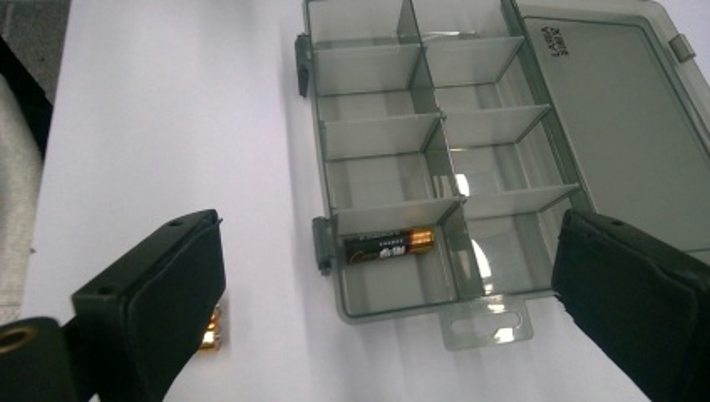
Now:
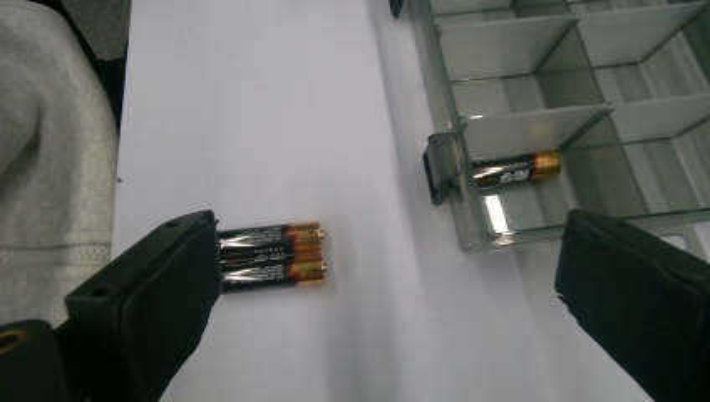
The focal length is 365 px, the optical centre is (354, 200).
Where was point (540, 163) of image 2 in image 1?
[414, 239]
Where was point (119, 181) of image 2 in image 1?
[33, 252]
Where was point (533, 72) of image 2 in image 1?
[422, 151]
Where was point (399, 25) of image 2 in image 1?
[306, 103]
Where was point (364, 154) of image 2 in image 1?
[265, 227]
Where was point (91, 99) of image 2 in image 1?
[21, 160]
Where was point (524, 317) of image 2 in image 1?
[397, 378]
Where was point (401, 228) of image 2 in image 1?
[293, 296]
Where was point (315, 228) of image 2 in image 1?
hidden
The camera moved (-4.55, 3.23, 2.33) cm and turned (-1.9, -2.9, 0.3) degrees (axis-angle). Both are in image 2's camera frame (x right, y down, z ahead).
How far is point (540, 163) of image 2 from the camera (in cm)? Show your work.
Match in image 1: (414, 239)
Lens distortion: small
Corrected for the turn = (414, 239) rotated by (1.9, 2.9, -0.3) degrees = (433, 227)
Parallax in x = 433 - 540 = -107 px
Pixels from centre = 433 - 354 = 79 px
Depth = (focal length * move right - pixels from centre * move ahead) / parallax = (365 * (-4.55) - 79 * 2.33) / (-107) = (-1660.75 - 184.07) / (-107) = -1844.82 / (-107) = 17.2 cm
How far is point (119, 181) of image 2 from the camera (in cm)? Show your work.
Match in image 1: (33, 252)
Lens distortion: small
Corrected for the turn = (33, 252) rotated by (1.9, 2.9, -0.3) degrees = (66, 239)
Parallax in y = 239 - 181 = 58 px
Pixels from centre = 239 - 200 = 39 px
Depth = (focal length * move down - pixels from centre * move ahead) / parallax = (365 * 3.23 - 39 * 2.33) / 58 = (1178.95 - 90.87) / 58 = 1088.08 / 58 = 18.8 cm
